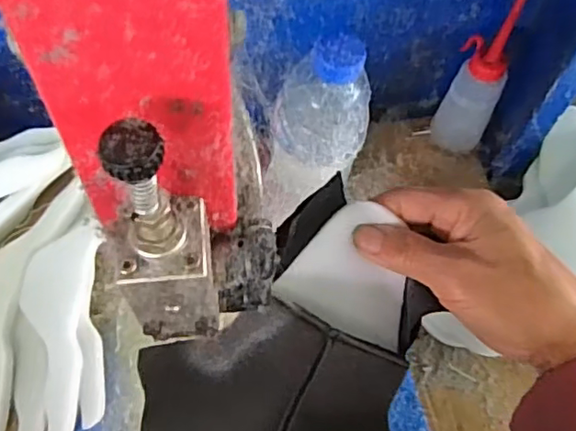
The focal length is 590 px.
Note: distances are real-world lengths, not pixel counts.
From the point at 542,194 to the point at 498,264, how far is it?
1.016ft

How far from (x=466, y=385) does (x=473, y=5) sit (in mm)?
345

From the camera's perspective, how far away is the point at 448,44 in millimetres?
609

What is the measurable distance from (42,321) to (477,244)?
358 millimetres

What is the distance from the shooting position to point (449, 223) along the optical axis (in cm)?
32.8

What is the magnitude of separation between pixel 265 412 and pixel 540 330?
0.479 feet

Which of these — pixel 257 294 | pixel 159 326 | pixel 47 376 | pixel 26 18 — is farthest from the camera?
pixel 47 376

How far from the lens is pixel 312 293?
34.1 centimetres

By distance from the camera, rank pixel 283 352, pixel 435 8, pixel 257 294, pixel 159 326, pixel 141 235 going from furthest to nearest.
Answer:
1. pixel 435 8
2. pixel 283 352
3. pixel 257 294
4. pixel 159 326
5. pixel 141 235

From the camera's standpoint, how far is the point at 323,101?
49.2 centimetres

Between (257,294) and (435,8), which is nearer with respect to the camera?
(257,294)

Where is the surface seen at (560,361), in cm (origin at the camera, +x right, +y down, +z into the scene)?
(13.7, 7.5, 30.7)

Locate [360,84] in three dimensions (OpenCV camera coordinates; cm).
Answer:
(5.9, -10.8, 50.4)

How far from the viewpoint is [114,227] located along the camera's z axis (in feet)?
0.720

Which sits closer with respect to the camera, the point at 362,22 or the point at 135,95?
the point at 135,95

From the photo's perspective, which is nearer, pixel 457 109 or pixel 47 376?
pixel 47 376

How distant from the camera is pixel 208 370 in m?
0.323

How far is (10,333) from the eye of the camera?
48.4cm

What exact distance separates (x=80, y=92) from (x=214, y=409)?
0.204m

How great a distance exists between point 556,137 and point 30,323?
52.2 centimetres

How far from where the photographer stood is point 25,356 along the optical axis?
48.0 centimetres

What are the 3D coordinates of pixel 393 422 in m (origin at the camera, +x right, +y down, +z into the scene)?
(0.088, 0.175, 0.497)

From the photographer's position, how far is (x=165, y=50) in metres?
0.166
